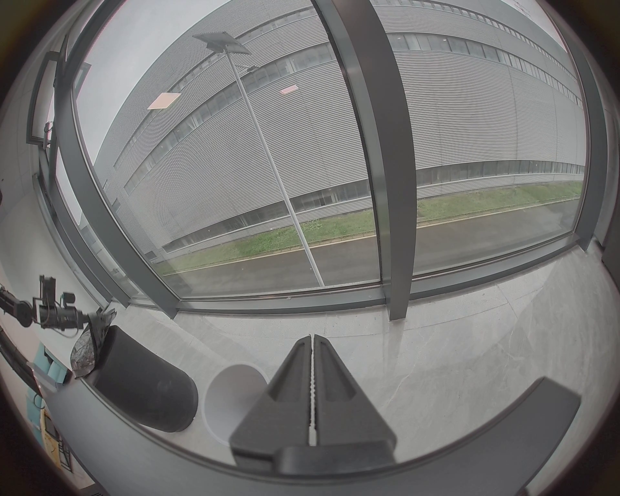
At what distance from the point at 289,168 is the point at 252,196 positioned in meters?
0.164

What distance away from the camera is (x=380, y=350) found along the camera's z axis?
514mm

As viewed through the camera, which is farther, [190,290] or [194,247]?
[190,290]

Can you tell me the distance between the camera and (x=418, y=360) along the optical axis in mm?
434

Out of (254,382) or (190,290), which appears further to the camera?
(190,290)

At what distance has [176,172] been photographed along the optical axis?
1.653 ft

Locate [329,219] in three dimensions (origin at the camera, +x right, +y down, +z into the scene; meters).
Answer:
(0.065, -0.099, 0.554)

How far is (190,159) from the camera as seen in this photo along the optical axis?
0.471 metres

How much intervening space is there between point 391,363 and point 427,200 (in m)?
0.553

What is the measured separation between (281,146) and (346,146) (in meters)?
0.184

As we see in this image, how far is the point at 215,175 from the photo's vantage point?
1.652ft

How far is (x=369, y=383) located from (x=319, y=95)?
0.856 metres

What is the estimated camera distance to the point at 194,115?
0.376m

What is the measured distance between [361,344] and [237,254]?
2.063 ft

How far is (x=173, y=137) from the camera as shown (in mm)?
417

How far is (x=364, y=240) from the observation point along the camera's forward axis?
58.5cm

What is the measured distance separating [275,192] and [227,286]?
623 millimetres

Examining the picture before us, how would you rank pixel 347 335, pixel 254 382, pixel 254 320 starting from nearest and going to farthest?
pixel 254 382 → pixel 347 335 → pixel 254 320

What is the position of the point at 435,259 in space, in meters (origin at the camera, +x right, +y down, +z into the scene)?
(0.518, 0.044, 0.591)

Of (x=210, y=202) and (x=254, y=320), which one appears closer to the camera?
(x=210, y=202)

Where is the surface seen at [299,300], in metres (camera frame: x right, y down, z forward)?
(-0.048, 0.240, 0.766)

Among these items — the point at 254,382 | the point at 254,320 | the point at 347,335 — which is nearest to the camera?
the point at 254,382

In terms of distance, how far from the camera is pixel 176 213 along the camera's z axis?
2.025ft
